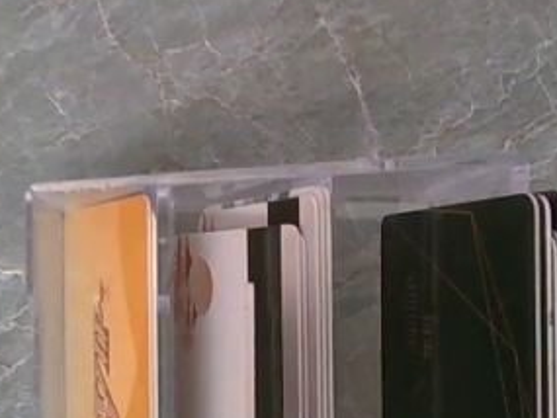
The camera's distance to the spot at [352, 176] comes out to 19.3 centimetres.
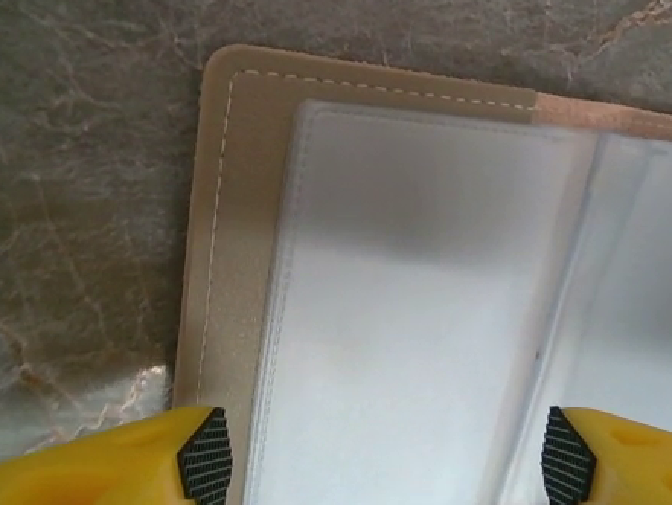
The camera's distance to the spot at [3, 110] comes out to 8.3 centimetres.
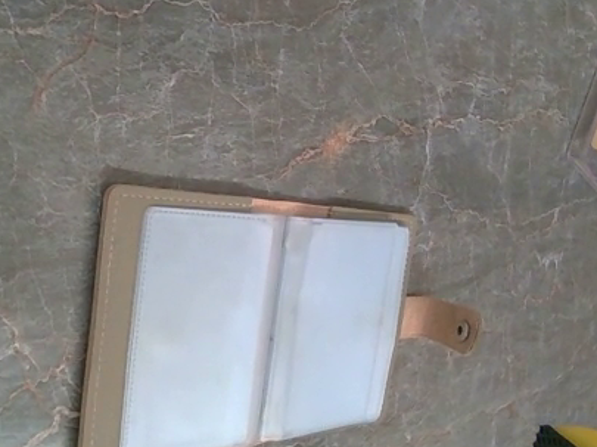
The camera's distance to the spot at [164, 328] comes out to 20.5 centimetres.
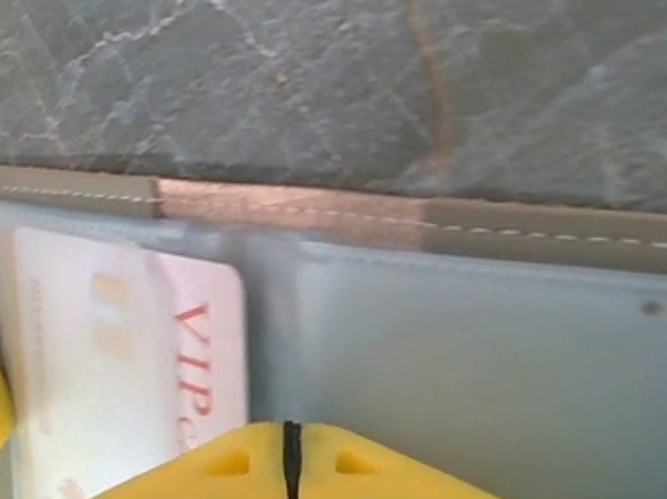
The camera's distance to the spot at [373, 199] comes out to 9.4 centimetres.
